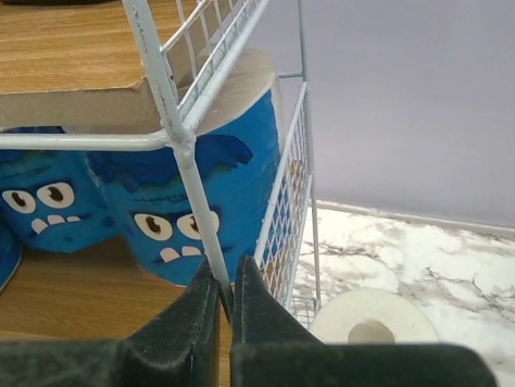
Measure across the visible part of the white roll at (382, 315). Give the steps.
True size: about 9.4 cm
Opposite edges: (316, 316), (425, 315)
Size in pixels = sqrt((425 - 316)^2 + (316 - 315)^2) = 109 px
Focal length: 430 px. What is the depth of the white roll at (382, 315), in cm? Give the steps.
Depth = focal length * true size / size in pixels = 430 * 9.4 / 109 = 37.1 cm
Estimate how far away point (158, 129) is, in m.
0.097
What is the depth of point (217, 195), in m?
0.202
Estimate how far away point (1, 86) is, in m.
0.104
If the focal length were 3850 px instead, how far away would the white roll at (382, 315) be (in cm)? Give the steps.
Depth = focal length * true size / size in pixels = 3850 * 9.4 / 109 = 332.0 cm
